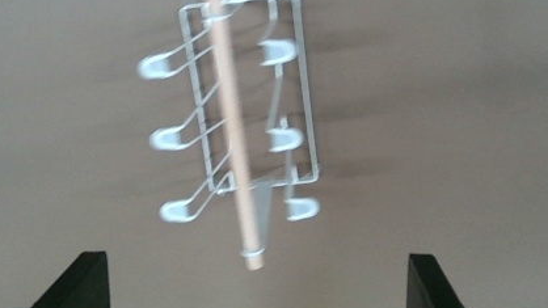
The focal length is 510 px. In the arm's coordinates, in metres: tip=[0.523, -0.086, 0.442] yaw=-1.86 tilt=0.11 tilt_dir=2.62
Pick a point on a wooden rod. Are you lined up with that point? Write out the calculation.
Wooden rod: at (220, 30)
Where the gripper would land: (290, 70)
Error right in the picture ~ -0.051 m
Error up in the picture ~ 0.062 m
Picture right, in the arm's axes = (cos(yaw), sin(yaw)) = (cos(-1.86), sin(-1.86)) = (-0.285, -0.958)
Picture up, in the arm's axes = (-sin(yaw), cos(yaw)) = (0.958, -0.285)
Move = error right * picture right + error up * picture up = -0.051 * (-0.285, -0.958) + 0.062 * (0.958, -0.285) = (0.074, 0.031) m
Goal = tip + move = (0.523, -0.086) + (0.074, 0.031) = (0.597, -0.055) m
Distance to move = sqrt(0.074**2 + 0.031**2) = 0.080 m
Lined up (within 0.02 m)? 0.080 >= 0.02, so no
